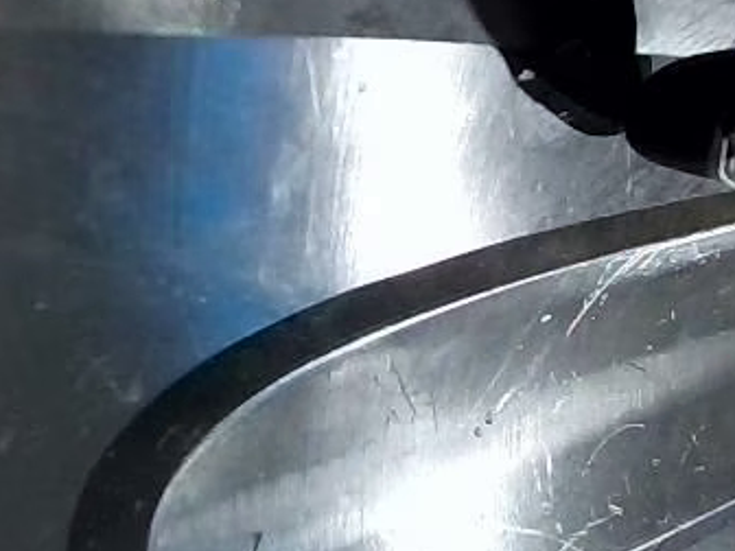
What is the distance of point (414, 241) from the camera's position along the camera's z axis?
0.081 m

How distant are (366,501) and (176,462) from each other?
23 mm

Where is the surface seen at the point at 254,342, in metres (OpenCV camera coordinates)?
(-0.012, 0.007, 0.080)

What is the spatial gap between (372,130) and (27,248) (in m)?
0.035

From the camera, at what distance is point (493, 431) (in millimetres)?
94

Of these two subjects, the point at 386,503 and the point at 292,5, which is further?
the point at 386,503

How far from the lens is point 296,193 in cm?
7.5

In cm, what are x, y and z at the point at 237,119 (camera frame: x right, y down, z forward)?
(-1.3, -1.6, 7.0)

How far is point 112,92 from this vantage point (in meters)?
0.066

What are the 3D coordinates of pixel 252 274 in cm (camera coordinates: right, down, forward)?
(-1.2, 0.0, 7.6)

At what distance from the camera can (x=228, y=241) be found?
74 mm

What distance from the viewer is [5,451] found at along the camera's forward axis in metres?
0.072

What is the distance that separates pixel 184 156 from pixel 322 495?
4.3 centimetres

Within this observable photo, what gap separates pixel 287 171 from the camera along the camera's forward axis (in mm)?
74

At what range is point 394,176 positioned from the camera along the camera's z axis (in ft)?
0.255

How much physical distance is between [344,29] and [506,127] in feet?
0.078

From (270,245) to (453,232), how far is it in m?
0.023

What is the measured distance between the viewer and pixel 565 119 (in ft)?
0.274
